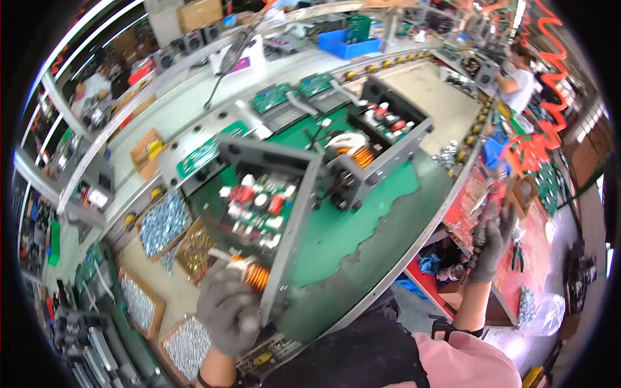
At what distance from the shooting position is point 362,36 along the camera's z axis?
810mm

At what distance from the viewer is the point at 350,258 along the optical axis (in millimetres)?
397

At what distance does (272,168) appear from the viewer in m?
0.357

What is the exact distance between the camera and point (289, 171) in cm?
35.1

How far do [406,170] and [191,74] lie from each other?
1.081 m

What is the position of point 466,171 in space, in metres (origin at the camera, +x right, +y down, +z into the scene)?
(0.498, -0.088, 0.518)

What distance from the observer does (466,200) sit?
0.486 metres

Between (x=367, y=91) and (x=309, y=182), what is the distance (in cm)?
36.7

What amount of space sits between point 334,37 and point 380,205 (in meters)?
0.880

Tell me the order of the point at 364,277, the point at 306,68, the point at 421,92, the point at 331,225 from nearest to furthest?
the point at 364,277
the point at 331,225
the point at 306,68
the point at 421,92

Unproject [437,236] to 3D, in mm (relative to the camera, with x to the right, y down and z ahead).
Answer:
(365, 114, 508)

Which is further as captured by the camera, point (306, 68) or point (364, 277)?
point (306, 68)

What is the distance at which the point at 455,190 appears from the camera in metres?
0.487

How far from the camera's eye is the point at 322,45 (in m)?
0.760

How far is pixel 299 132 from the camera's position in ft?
1.774

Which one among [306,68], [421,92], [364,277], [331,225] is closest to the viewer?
[364,277]

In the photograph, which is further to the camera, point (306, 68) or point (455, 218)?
point (306, 68)

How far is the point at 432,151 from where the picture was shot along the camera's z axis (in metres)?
0.660

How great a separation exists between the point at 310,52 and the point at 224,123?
0.605 metres

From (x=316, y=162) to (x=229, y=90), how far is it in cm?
70.8

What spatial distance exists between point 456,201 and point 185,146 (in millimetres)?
771

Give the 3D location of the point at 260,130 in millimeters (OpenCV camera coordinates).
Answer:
(-149, -179, 494)

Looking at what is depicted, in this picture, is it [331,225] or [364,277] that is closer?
[364,277]
